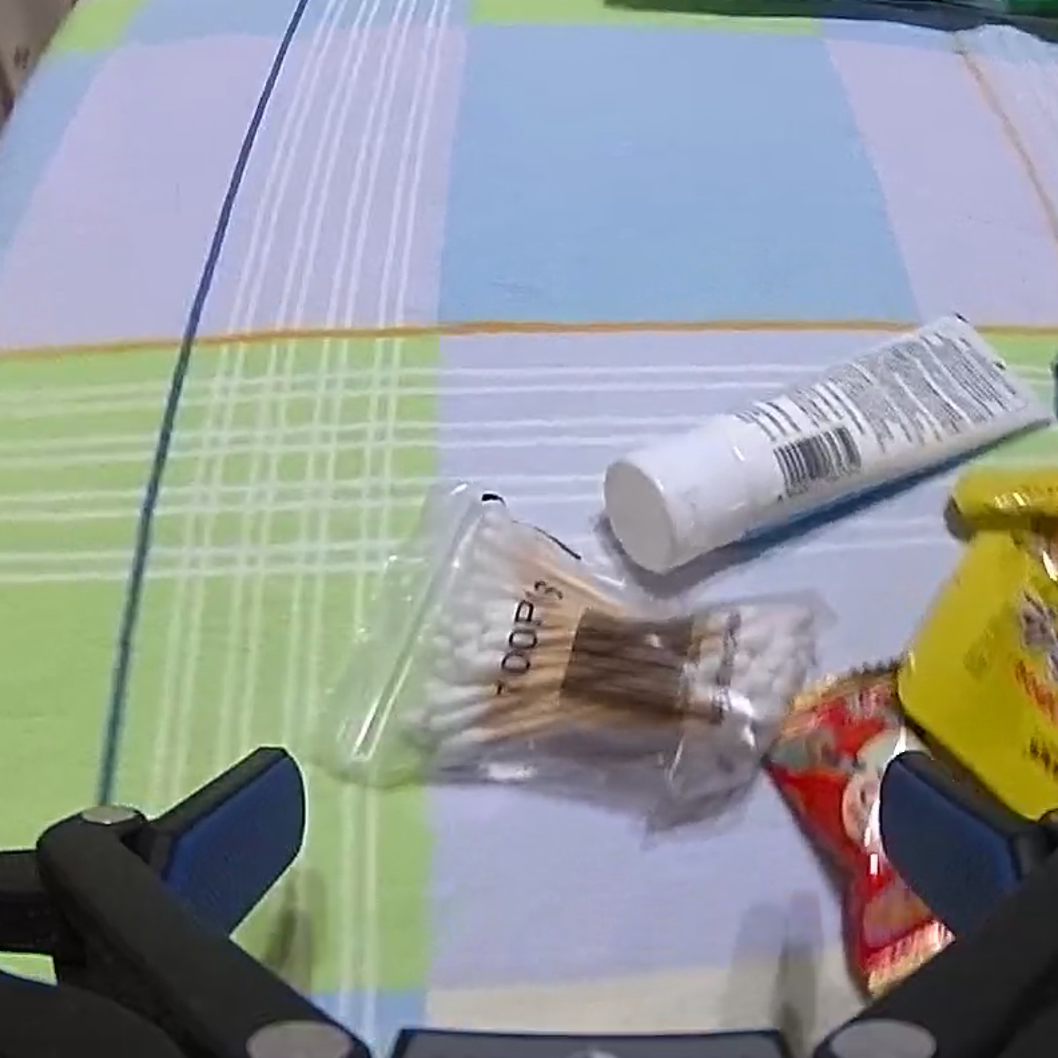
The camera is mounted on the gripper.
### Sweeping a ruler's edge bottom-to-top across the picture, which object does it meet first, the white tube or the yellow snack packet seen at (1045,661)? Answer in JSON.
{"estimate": "the yellow snack packet"}

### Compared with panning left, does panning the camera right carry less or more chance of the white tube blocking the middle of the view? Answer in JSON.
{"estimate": "more"}

